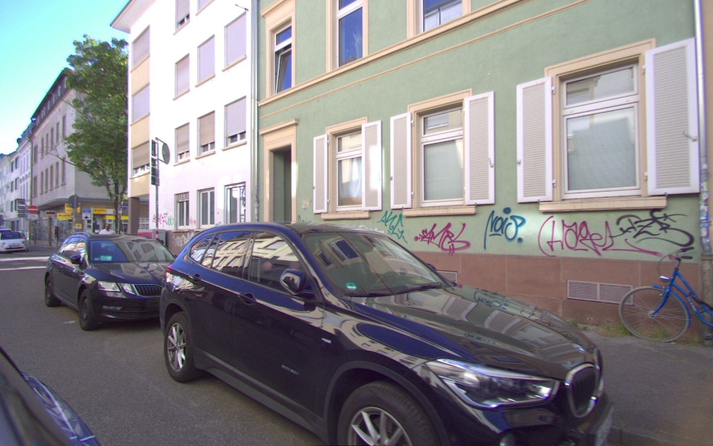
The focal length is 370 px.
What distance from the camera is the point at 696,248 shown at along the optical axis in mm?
4580

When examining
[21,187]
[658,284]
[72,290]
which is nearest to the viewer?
[658,284]

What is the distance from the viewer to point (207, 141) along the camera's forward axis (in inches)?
528

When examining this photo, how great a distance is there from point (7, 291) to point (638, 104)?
13391mm

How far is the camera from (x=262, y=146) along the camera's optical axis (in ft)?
35.7

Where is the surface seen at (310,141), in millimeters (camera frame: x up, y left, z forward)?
(1981, 1040, 9470)

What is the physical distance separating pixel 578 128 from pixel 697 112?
1.39m

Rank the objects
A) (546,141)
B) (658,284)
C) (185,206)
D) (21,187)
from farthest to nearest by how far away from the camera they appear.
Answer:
(21,187)
(185,206)
(546,141)
(658,284)

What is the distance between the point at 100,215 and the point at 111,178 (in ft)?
11.7

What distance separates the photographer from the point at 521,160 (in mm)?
5938

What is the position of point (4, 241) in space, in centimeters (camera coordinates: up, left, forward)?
(-136, 2507, 2681)

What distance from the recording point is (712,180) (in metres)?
4.41

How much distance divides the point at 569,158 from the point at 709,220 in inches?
70.8

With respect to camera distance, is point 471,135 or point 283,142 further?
point 283,142

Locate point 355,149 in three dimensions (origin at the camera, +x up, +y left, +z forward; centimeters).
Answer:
(163, -10, 863)

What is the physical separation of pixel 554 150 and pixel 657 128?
121 centimetres

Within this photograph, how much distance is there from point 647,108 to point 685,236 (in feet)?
5.48

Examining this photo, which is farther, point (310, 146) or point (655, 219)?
point (310, 146)

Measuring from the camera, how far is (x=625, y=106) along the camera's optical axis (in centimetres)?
532

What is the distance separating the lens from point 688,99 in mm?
4585

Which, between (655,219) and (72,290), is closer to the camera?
(655,219)

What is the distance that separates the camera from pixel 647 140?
505 cm

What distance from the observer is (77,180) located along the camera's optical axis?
27182 mm
